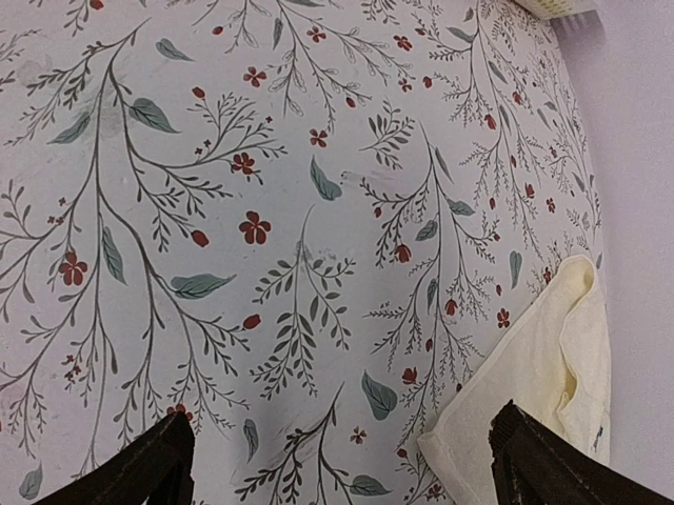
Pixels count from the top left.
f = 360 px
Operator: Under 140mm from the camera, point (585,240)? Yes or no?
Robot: no
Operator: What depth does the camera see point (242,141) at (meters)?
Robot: Depth: 0.186m.
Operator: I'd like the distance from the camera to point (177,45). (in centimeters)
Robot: I'd say 17.4cm.
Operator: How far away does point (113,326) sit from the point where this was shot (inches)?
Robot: It's 5.7in away.
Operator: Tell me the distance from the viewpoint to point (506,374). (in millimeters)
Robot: Estimated at 249mm.
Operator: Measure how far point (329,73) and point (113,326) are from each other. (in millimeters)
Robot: About 197mm, straight-line.
